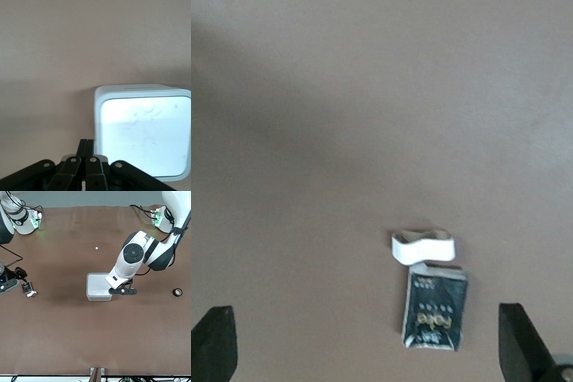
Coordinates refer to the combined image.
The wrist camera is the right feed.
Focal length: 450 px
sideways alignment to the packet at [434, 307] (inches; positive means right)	2
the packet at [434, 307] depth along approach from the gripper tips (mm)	230
